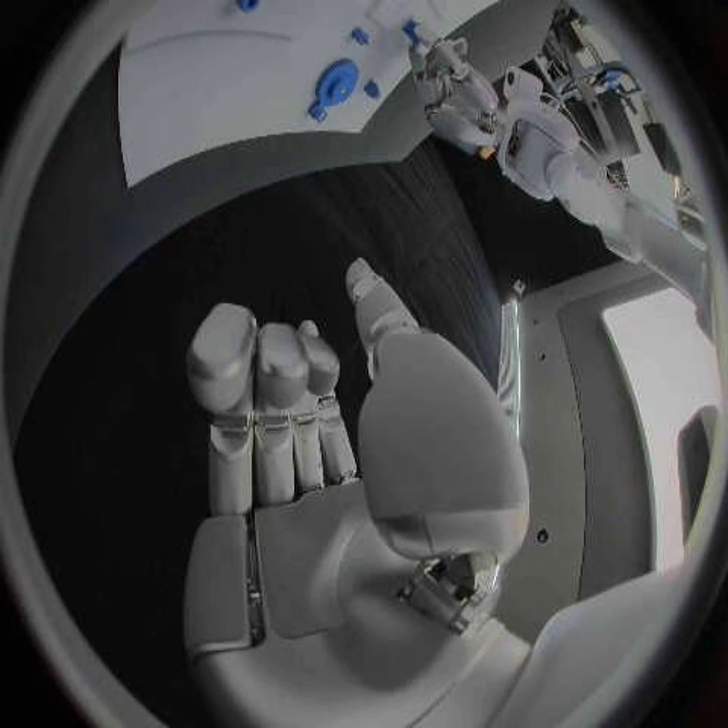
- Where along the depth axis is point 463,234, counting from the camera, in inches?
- It's about 73.4 inches away.
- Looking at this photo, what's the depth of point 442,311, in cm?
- The depth is 134.0 centimetres.
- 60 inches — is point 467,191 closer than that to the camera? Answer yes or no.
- No.
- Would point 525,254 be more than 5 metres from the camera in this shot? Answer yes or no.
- No.
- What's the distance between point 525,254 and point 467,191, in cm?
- Best guess: 110.6 centimetres.
